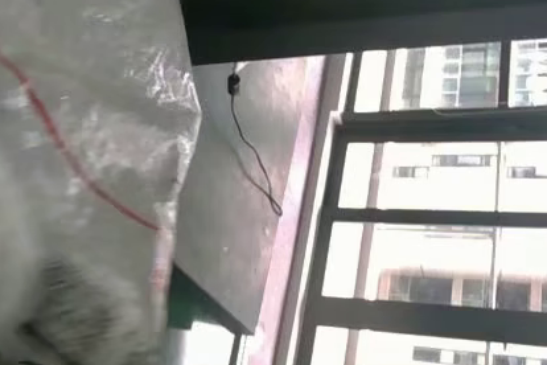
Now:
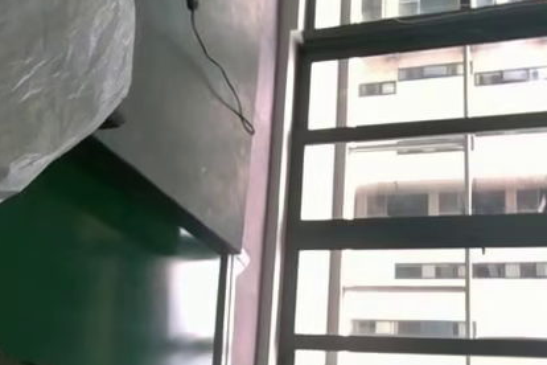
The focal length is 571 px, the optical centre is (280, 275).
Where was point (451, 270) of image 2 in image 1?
[470, 358]
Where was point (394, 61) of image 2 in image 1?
[429, 147]
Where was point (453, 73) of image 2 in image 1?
[487, 164]
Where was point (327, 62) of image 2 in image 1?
[363, 144]
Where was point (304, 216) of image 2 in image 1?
[326, 292]
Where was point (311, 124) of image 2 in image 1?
[341, 203]
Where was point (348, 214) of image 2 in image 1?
[370, 294]
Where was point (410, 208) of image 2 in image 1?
[433, 293]
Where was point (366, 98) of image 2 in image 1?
[399, 179]
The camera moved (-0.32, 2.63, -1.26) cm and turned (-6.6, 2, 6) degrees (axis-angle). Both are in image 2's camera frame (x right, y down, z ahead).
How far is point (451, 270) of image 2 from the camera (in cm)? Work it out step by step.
In image 1: (470, 358)
Lens distortion: small
With the camera's turn undone = (470, 358) rotated by (6.6, -2, -6) degrees = (451, 272)
Disparity in y = 272 - 270 = 2 px, too small to triangulate
Depth: about 264.3 cm
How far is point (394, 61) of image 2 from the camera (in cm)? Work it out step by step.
In image 1: (429, 147)
Lens distortion: small
With the camera's turn undone = (429, 147) rotated by (6.6, -2, -6) degrees = (395, 63)
Disparity in y = 63 - 61 = 2 px, too small to triangulate
Depth: about 299.1 cm
